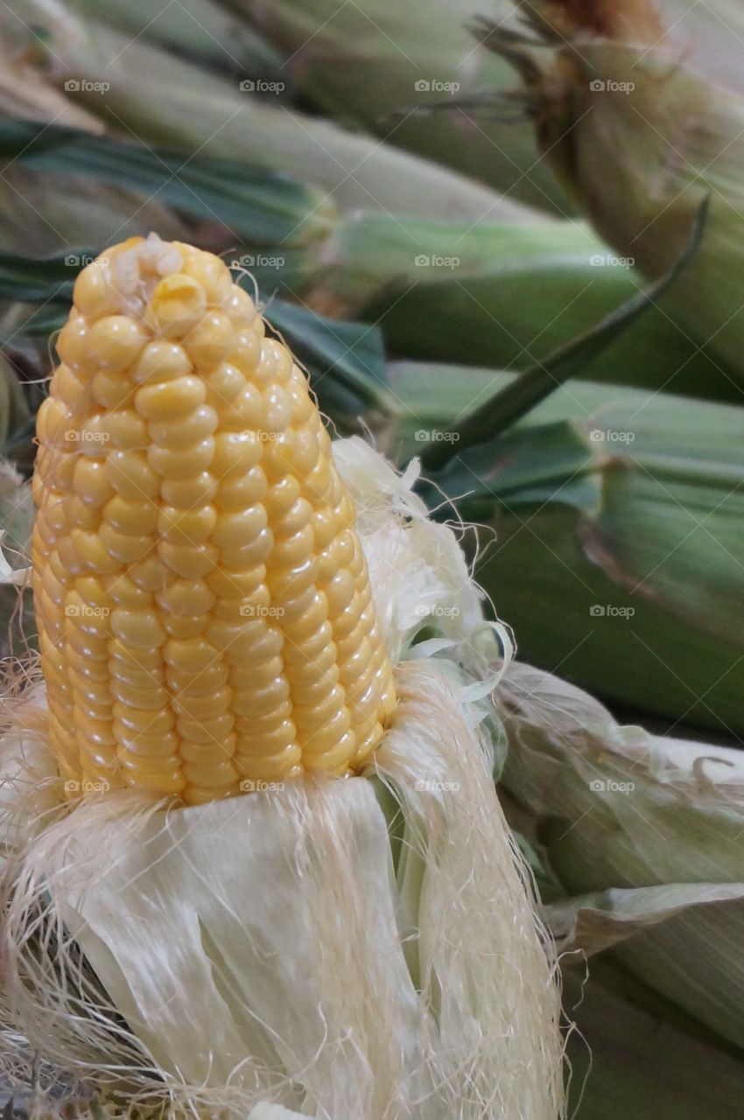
Please tell me the depth of the corn cob seen at (194, 547) as seen from the camera.
6 inches
Please report the distance between the lens and the surface at (147, 284).
6 inches
Say the depth of the surface at (150, 282).
6 inches
For this image, determine the depth of the surface at (242, 353).
6 inches
please estimate depth for the surface at (136, 360)
6 inches
